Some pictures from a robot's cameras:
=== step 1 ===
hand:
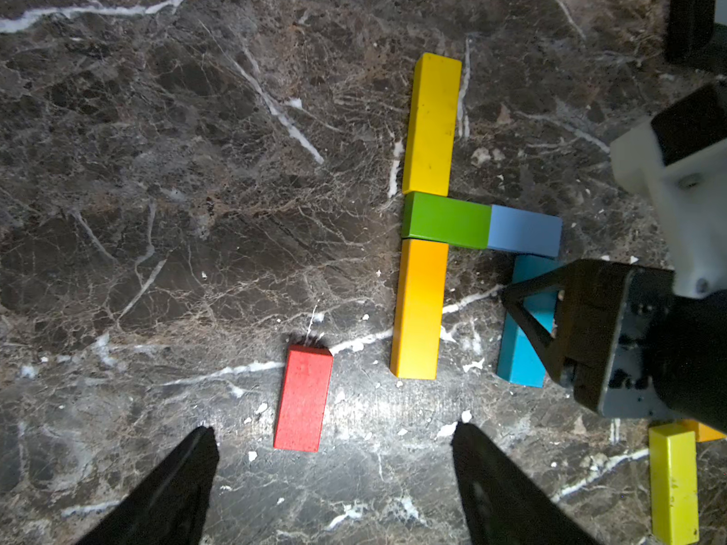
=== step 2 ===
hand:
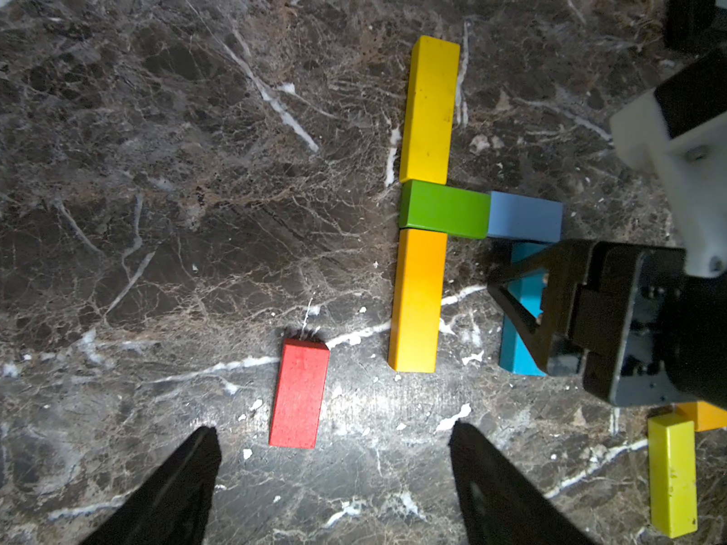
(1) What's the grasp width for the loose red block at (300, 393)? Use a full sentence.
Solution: The true width of the loose red block at (300, 393) is 3.1 cm.
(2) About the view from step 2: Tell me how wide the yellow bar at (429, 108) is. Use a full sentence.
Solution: A grasp on the yellow bar at (429, 108) requires a jaw opening of about 3.3 cm.
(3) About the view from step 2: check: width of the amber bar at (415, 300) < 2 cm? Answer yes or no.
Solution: No
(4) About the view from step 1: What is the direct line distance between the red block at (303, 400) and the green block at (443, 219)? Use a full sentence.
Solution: In the real scene, the red block at (303, 400) and the green block at (443, 219) are separated by 14.9 cm, point to point.
